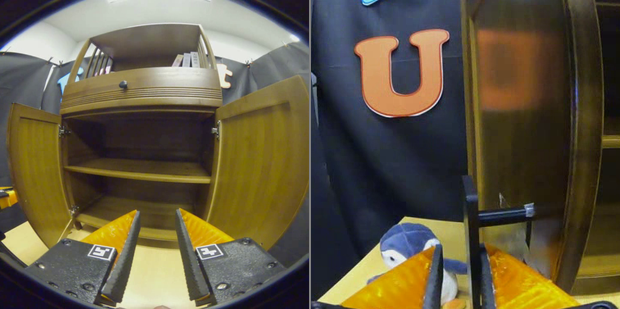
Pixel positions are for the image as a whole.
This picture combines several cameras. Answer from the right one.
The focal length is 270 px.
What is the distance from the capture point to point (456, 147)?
75.6 centimetres

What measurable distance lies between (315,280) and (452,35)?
0.973m

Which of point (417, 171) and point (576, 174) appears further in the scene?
point (417, 171)

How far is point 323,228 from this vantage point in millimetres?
727

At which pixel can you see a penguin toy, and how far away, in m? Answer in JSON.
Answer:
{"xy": [407, 245], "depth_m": 0.361}

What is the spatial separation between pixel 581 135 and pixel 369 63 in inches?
29.35

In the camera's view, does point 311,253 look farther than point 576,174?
Yes

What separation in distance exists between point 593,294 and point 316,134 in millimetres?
843

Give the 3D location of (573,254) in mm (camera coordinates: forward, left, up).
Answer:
(135, -62, -68)

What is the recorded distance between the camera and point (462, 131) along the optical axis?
734 mm

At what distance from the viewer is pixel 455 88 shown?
0.693m

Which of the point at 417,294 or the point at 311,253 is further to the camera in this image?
the point at 311,253

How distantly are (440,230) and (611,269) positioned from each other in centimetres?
52.2

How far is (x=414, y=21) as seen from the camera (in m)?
0.657

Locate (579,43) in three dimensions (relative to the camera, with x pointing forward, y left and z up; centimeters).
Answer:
(10.3, -5.3, 5.7)

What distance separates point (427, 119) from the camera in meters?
0.740

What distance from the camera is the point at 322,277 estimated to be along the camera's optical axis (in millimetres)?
706

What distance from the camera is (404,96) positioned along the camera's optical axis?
0.725 meters
